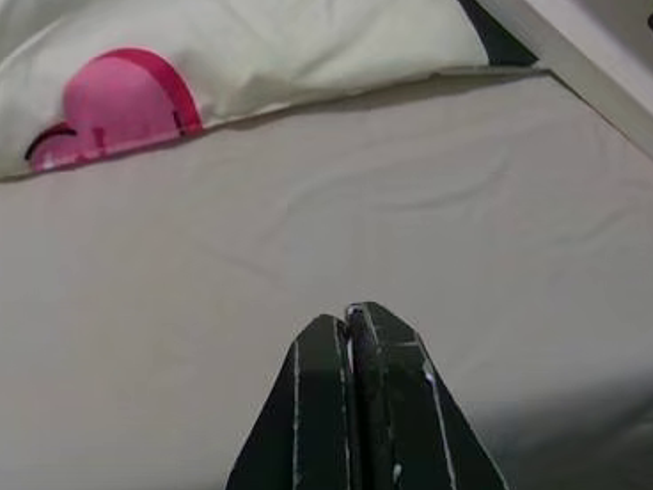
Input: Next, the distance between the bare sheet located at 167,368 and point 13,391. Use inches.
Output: 2.2 in
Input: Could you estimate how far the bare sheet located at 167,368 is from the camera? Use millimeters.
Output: 246 mm
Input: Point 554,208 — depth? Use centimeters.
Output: 25.6 cm
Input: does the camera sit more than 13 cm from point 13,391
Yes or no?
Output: yes
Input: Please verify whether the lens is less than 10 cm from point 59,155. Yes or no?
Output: no
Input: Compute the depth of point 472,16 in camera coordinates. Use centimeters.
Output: 27.6 cm
